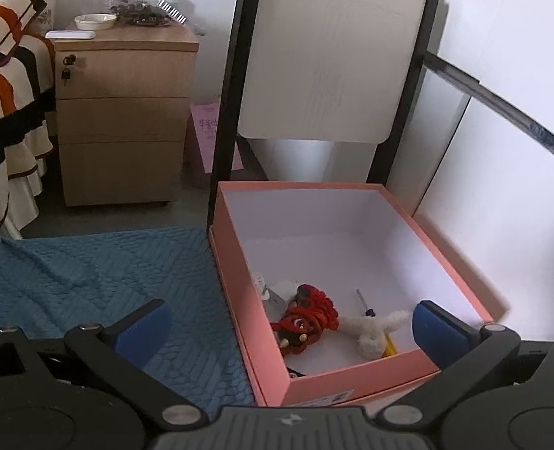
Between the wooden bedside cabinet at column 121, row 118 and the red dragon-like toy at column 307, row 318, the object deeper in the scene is the wooden bedside cabinet.
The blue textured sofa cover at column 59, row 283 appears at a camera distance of 482 mm.
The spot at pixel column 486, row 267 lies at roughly 530 mm from the camera.
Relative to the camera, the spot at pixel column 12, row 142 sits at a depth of 659 mm.
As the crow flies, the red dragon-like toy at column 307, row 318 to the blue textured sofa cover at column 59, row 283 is 361 mm.
